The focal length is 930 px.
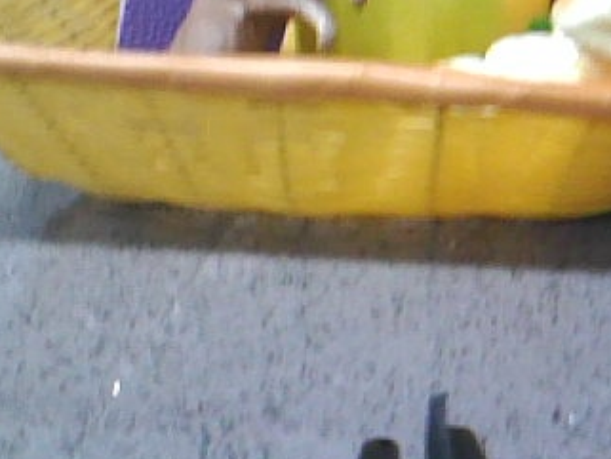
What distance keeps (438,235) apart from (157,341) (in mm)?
96

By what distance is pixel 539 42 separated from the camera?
285 millimetres

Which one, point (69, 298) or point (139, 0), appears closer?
point (69, 298)

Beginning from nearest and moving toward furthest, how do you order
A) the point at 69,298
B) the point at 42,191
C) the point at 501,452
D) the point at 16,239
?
the point at 501,452, the point at 69,298, the point at 16,239, the point at 42,191

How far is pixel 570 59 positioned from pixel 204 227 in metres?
0.131

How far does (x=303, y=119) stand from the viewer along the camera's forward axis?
0.265m

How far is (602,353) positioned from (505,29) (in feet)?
0.548

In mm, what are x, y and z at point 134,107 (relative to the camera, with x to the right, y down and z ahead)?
(-48, -35, 275)

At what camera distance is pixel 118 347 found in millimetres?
262

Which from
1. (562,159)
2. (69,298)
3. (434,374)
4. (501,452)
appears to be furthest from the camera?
(69,298)

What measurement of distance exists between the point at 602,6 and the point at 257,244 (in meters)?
0.129

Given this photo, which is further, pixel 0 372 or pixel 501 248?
pixel 501 248

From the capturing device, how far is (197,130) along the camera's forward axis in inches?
10.94

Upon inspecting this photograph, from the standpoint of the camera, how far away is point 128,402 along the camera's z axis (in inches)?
9.51

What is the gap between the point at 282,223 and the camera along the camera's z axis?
316 mm

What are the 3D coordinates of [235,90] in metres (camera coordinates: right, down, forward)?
(-0.019, -0.038, 0.259)

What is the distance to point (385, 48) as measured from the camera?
0.366m

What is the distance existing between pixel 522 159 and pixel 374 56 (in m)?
0.118

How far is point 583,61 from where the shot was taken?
0.251m

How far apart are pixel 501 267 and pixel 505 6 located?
128 mm

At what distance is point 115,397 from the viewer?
0.799 ft

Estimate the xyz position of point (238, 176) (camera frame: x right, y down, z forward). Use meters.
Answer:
(-0.020, -0.016, 0.294)
